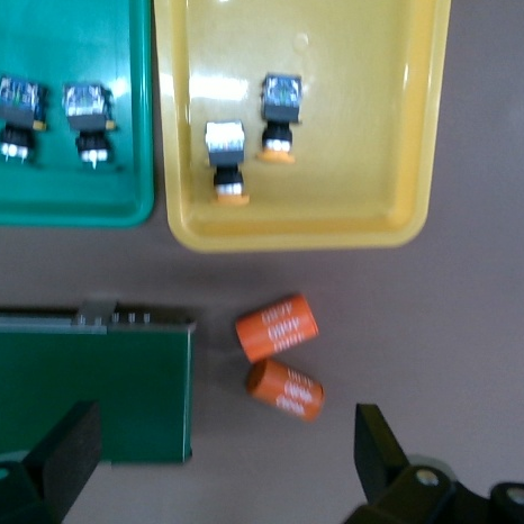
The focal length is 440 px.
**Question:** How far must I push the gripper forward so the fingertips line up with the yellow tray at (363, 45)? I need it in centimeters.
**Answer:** 28 cm

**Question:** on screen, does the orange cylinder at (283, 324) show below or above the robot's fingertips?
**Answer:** Above

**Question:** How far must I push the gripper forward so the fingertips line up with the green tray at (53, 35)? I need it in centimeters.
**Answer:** 26 cm

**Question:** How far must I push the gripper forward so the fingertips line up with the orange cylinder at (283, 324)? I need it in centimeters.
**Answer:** 30 cm

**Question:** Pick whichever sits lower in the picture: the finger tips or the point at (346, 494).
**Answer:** The point at (346, 494)

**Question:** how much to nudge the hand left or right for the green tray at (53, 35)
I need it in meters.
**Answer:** 0.17 m to the left

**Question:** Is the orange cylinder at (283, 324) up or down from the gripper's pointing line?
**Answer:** Down

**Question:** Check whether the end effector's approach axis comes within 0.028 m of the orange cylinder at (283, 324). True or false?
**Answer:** False

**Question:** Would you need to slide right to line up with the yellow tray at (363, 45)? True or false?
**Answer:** True

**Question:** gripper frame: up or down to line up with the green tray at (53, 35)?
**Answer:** Up

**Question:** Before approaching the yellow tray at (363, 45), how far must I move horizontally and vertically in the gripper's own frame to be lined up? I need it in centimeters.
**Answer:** 11 cm to the right / 23 cm up

